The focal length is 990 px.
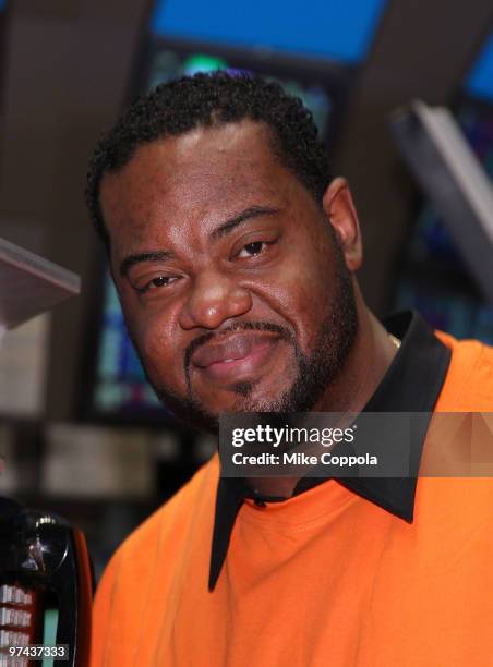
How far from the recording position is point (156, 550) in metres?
1.35

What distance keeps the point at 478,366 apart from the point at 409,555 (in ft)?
0.81

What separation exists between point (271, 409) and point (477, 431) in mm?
224

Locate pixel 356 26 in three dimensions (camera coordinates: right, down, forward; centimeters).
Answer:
(32, -89, 288)

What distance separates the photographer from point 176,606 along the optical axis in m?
1.25

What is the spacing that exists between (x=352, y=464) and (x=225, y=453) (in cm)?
16

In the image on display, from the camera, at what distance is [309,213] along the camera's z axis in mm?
1181

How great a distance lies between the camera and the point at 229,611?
1.17 meters

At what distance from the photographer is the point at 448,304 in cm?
328

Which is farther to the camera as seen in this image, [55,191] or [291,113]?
[55,191]

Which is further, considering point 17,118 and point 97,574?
point 17,118

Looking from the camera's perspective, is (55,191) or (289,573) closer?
(289,573)

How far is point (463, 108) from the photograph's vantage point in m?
3.07

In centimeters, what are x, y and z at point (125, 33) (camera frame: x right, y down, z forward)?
(-34, -84, 276)

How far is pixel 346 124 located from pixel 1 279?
2163 millimetres

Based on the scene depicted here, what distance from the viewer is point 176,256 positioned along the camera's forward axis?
3.63 feet

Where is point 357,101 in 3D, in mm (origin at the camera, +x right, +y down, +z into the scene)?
(334, -699, 2986)

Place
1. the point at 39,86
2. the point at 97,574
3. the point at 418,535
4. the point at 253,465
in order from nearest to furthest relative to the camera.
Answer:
the point at 418,535 < the point at 253,465 < the point at 97,574 < the point at 39,86

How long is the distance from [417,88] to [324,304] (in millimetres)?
2048

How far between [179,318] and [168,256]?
0.07 meters

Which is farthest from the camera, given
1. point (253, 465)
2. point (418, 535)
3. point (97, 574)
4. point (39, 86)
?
point (39, 86)

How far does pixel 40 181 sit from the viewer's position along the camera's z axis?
2.96m

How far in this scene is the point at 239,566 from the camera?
1186 millimetres
